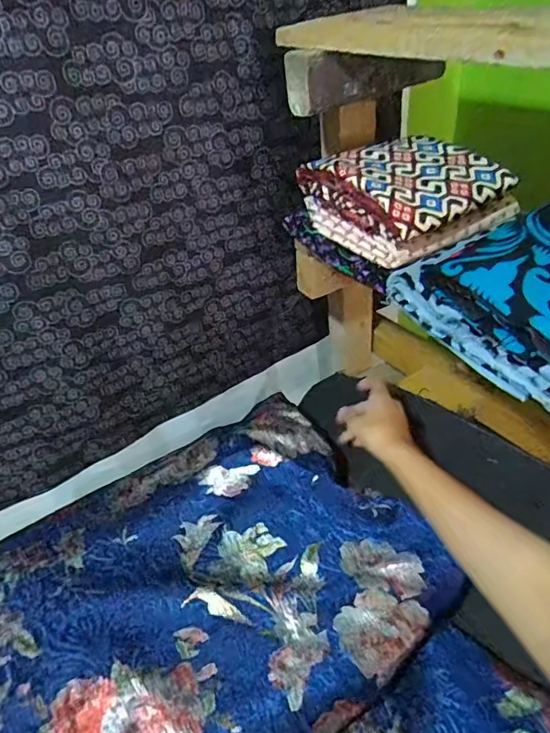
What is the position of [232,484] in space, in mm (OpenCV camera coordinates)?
(-44, 123, 514)

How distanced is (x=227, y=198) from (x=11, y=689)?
1.753 feet

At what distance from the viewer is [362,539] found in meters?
0.478

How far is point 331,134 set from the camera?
1.934 ft

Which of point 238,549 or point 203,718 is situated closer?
point 203,718

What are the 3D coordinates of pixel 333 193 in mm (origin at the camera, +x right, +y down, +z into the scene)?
(59, -174, 499)

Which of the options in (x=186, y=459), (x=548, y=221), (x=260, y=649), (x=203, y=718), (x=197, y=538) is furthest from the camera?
(x=186, y=459)

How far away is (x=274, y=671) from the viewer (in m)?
0.369

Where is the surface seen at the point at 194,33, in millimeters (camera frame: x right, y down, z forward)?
(-82, -337, 501)

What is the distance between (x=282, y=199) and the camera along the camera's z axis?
660mm

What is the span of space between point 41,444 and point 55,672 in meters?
0.307

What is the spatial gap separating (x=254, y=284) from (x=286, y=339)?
0.125 m

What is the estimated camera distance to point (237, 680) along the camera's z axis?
1.194 ft

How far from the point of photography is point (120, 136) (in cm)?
50.9

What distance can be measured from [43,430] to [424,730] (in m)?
0.507

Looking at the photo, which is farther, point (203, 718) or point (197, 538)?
point (197, 538)

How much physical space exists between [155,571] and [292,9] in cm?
60.3

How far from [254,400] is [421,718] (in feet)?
1.683

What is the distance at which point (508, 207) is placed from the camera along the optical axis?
1.742 ft

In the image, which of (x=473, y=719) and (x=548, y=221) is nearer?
(x=473, y=719)

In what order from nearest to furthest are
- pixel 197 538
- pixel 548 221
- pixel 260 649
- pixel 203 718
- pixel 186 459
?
1. pixel 203 718
2. pixel 260 649
3. pixel 548 221
4. pixel 197 538
5. pixel 186 459

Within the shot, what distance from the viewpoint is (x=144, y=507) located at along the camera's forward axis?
0.512 m

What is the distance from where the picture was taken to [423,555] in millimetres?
458
